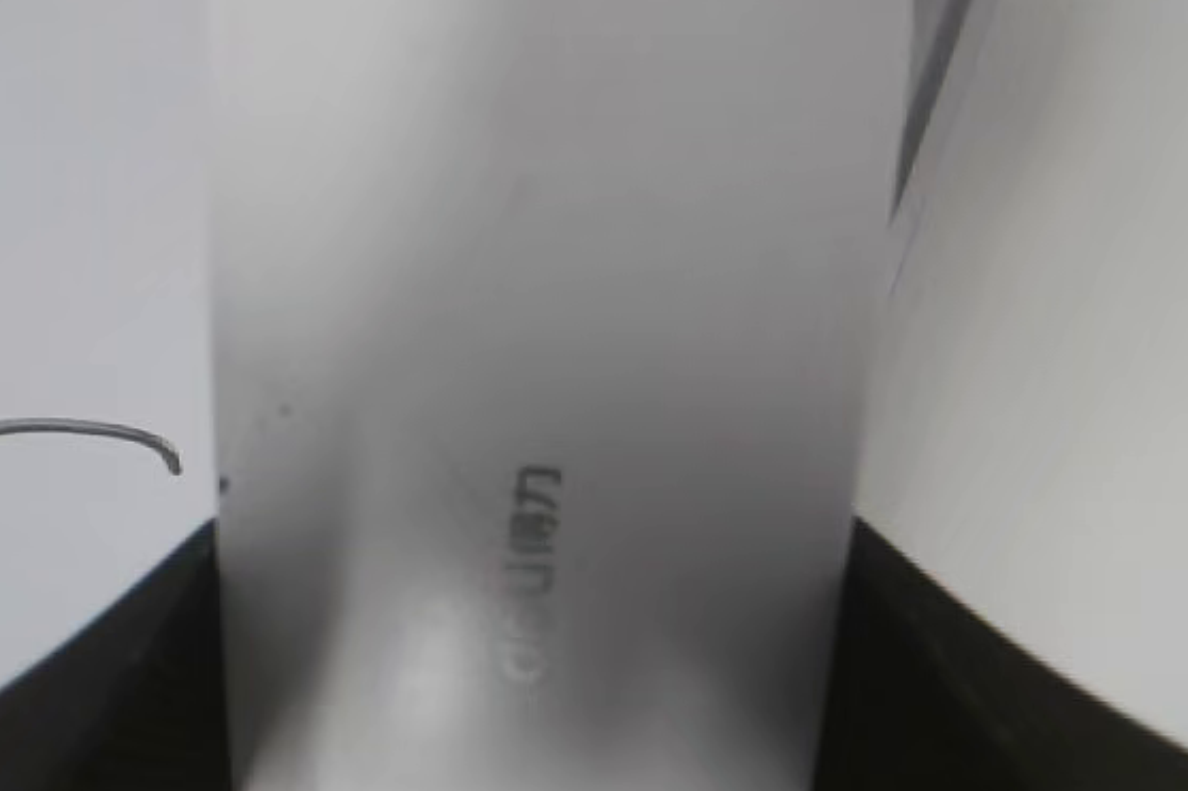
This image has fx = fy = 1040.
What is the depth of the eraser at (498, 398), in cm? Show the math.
True size ~ 6.3 cm
Edges: (216, 398), (862, 398)
Size in the image = 862 - 216 = 646 px
Distance = focal length * true size / size in the image = 1040 * 6.3 / 646 = 10.1 cm
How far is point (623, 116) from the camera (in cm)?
9.7
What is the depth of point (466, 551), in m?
0.104
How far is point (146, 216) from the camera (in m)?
0.208
